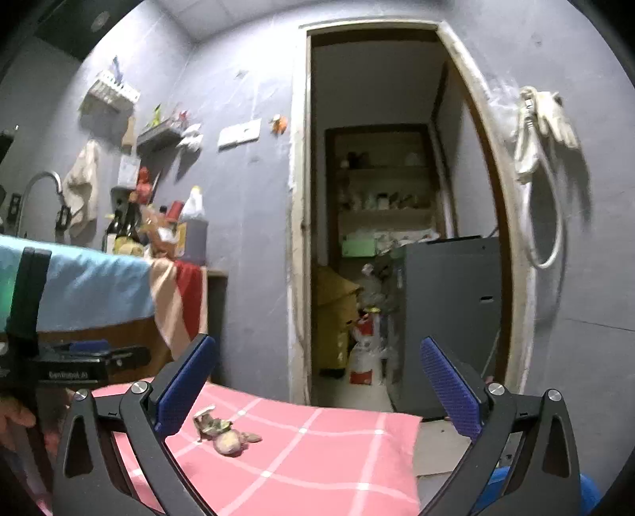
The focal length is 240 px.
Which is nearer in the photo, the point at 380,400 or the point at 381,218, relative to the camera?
the point at 380,400

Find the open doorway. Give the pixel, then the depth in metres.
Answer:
[381,222], 1.923 metres

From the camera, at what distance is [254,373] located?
708 millimetres

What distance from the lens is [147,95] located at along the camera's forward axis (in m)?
0.782

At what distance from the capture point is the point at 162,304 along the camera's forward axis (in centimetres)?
46.4

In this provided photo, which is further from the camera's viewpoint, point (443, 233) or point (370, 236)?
point (370, 236)

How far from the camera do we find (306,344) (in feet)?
2.324

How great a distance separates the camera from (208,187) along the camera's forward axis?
79.7 cm

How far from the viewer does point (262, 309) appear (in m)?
0.717

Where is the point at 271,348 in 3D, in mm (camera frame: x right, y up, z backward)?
(-133, -255, -703)

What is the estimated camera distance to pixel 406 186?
6.190 feet

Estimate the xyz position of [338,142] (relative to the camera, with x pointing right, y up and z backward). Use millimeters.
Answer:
(211, 1124, -2049)

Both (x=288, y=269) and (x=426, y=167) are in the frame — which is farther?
(x=426, y=167)

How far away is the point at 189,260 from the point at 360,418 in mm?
554

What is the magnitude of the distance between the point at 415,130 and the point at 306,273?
1904 mm

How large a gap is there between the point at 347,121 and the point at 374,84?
0.557m

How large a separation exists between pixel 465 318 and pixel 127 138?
5.369 ft

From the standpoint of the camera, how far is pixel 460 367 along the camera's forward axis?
7.9 centimetres
